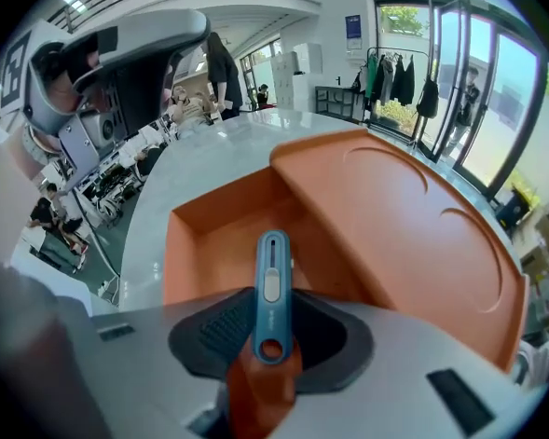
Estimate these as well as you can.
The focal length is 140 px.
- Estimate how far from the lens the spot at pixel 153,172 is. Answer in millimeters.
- 362 millimeters
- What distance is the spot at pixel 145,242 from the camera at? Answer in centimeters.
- 17.7 centimeters
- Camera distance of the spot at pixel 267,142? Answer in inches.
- 12.9 inches
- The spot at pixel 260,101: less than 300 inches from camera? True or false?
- True
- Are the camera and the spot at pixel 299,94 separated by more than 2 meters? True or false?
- True
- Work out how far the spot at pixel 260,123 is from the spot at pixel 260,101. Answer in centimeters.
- 443.1 centimeters
